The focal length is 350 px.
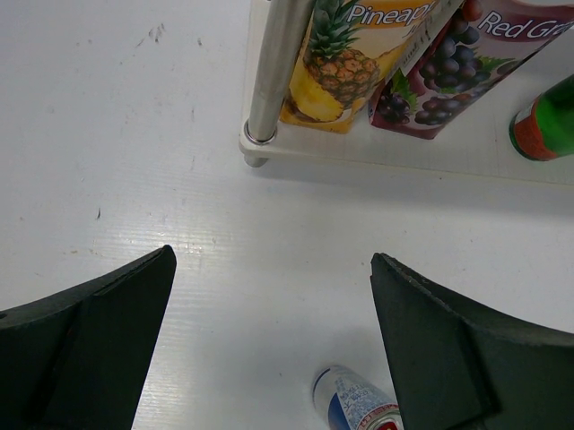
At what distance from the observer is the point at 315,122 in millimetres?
313

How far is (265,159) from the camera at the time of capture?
14.89 inches

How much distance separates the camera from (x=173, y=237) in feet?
1.168

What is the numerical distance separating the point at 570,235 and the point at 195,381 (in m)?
0.474

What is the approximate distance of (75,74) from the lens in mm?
371

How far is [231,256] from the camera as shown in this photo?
1.187ft

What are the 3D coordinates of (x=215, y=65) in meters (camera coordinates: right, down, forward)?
(-0.080, -0.173, 0.399)

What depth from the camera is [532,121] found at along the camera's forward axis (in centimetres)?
33.6

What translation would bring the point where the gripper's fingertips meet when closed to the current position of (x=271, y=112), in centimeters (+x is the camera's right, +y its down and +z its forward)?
(-0.5, -9.9, 12.1)

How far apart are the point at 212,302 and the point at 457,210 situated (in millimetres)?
299

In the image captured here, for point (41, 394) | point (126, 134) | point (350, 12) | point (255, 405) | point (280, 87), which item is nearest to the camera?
point (41, 394)

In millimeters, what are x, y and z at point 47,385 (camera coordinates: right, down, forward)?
(-49, 35, 72)

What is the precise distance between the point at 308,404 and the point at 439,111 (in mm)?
300

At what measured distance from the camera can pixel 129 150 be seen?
0.365 metres

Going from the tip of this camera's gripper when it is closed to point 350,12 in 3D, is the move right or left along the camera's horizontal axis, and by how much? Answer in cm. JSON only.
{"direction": "right", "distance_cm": 4.1}

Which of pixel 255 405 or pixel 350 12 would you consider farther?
pixel 255 405

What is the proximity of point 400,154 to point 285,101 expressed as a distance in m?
0.126

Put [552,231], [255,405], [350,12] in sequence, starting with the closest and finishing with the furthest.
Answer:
[350,12]
[255,405]
[552,231]

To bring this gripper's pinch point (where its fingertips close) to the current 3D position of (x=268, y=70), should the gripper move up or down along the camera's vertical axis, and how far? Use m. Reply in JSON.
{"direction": "up", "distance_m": 0.111}

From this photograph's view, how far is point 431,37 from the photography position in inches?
9.34

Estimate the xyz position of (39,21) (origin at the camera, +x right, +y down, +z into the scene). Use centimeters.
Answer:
(-26.6, -21.3, 37.6)

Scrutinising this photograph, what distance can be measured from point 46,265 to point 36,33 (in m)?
0.250

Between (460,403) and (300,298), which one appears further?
(300,298)

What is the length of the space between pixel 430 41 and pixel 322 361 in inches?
11.78

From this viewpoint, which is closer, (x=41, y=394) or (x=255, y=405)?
(x=41, y=394)

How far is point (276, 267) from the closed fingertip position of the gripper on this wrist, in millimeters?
220

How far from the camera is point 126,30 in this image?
39.0 cm
